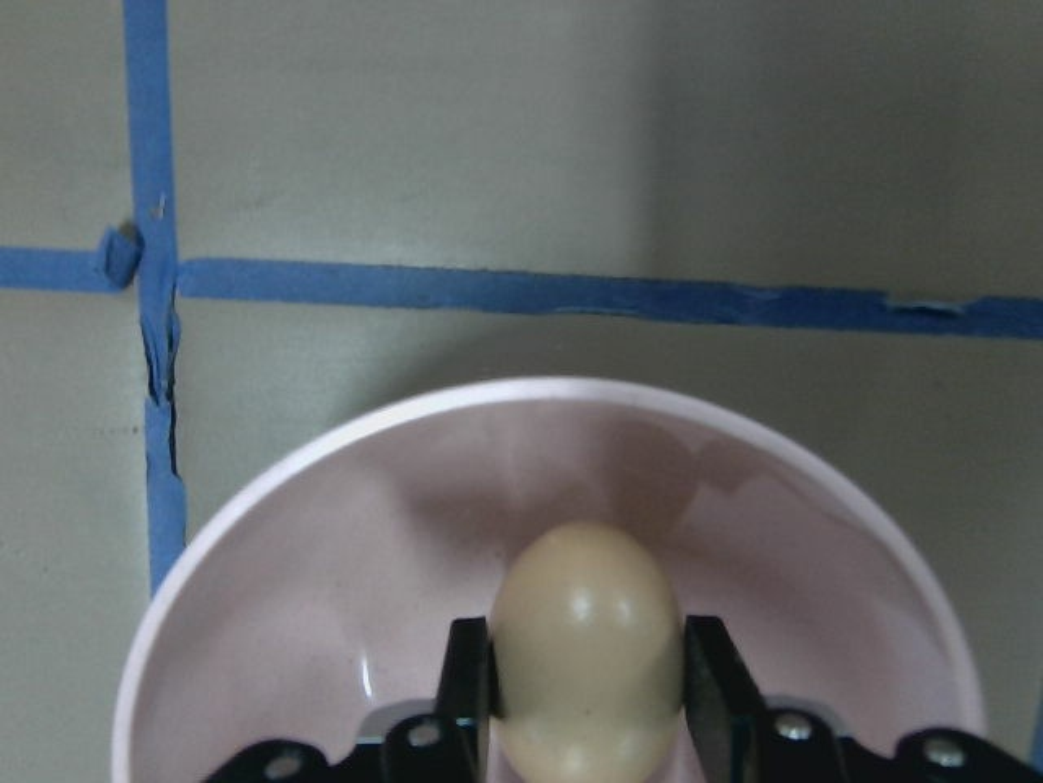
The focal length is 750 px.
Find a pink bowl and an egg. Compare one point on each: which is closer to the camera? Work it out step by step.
Pink bowl: pixel (302, 615), depth ≈ 18.5 cm
Egg: pixel (584, 623), depth ≈ 14.4 cm
Comparison: 14.4 < 18.5
Closer: egg
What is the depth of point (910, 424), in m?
0.20
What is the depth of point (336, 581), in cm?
18.8
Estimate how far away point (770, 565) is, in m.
0.19
